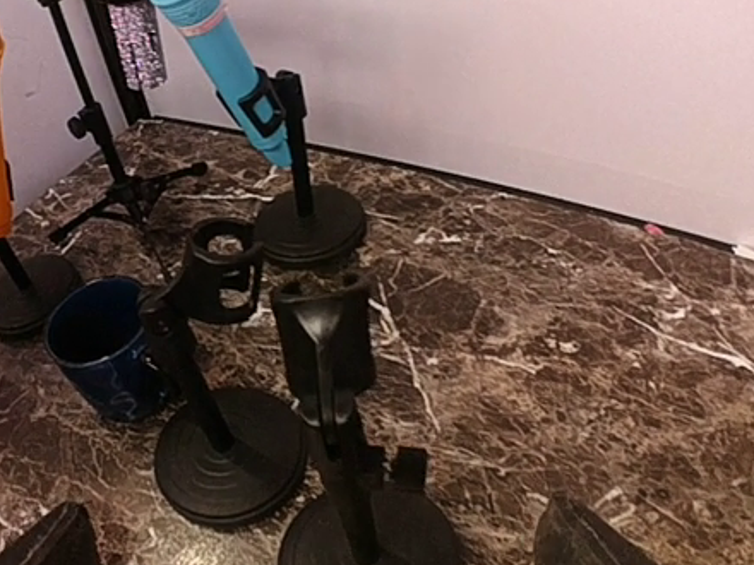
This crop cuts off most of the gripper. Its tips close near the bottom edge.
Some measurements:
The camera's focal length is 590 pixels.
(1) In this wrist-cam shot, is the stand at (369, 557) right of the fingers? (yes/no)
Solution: Yes.
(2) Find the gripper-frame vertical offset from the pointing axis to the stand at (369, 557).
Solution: Down by 20.6 centimetres.
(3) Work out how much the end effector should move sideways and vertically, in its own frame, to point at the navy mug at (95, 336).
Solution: Left by 18.2 centimetres / down by 17.6 centimetres.
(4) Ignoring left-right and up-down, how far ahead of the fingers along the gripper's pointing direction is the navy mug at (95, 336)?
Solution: Around 31.2 centimetres.
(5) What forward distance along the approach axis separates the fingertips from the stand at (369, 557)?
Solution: Around 13.4 centimetres.
